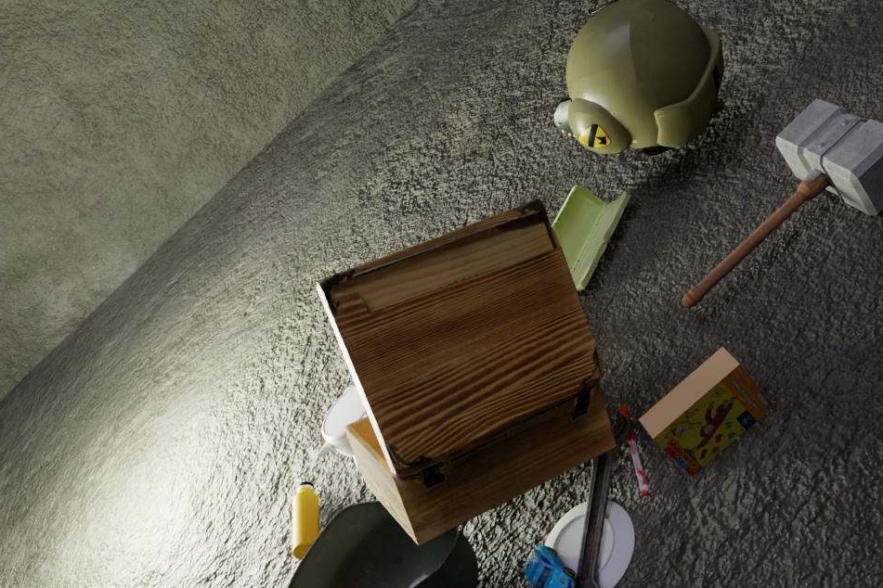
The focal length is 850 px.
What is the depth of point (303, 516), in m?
1.384
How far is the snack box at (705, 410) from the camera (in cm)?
97.7
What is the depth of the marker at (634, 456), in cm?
106.6
